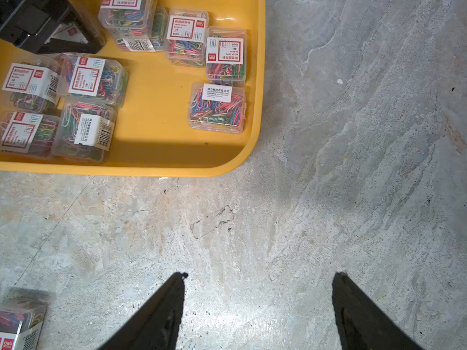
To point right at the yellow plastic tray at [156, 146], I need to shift 13.4 cm left and 0.0 cm up.
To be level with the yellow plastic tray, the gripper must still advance 18.6 cm.
